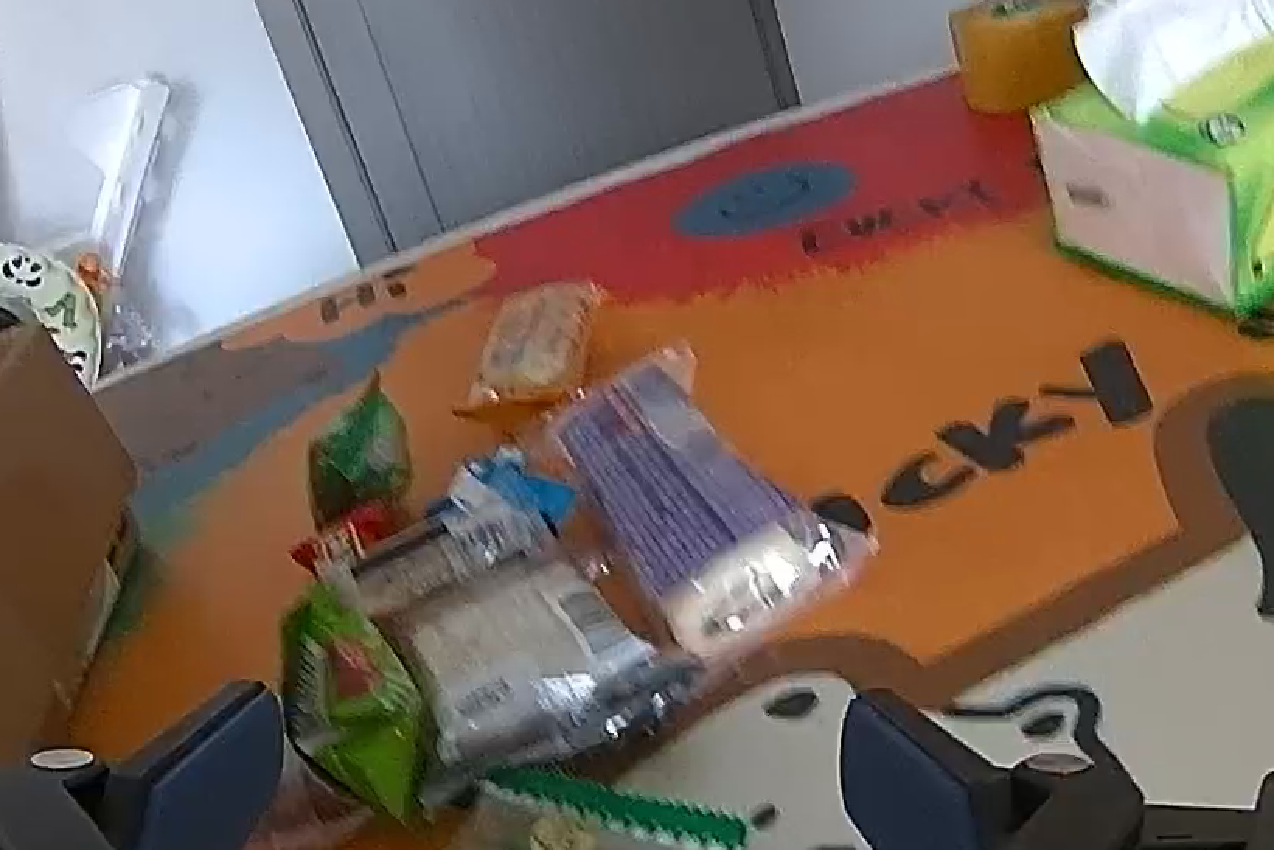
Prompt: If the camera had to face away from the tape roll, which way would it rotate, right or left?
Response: left

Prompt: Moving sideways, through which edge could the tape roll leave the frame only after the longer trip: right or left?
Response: left

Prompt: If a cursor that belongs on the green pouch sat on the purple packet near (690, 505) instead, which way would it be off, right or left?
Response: right

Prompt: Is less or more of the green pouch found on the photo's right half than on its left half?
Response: less

